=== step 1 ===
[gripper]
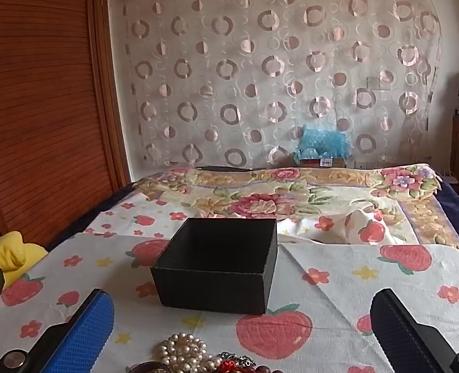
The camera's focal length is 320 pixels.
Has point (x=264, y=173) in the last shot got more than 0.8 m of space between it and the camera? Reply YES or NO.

YES

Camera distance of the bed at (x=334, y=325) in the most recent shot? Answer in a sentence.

I'd say 0.295 m.

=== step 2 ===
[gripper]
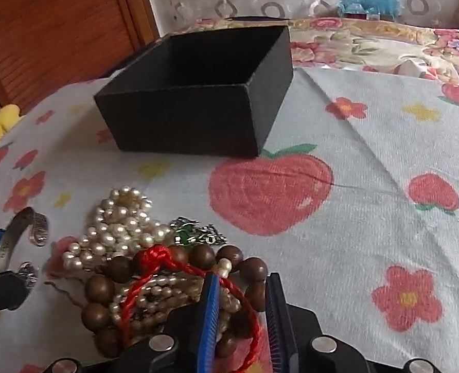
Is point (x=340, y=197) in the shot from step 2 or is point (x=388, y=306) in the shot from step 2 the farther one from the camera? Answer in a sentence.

Point (x=340, y=197) in the shot from step 2 is the farther one.

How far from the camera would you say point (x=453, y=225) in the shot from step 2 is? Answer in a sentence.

Its depth is about 0.145 m.

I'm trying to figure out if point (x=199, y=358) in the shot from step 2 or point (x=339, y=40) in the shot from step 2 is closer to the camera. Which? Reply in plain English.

Point (x=199, y=358) in the shot from step 2, by the look of it.

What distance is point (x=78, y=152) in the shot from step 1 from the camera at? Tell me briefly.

1.236 m.

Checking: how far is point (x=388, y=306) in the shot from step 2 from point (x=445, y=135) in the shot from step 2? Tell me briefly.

~0.150 m

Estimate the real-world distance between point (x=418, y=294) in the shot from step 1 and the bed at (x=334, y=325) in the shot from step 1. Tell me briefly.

About 0.117 m apart.

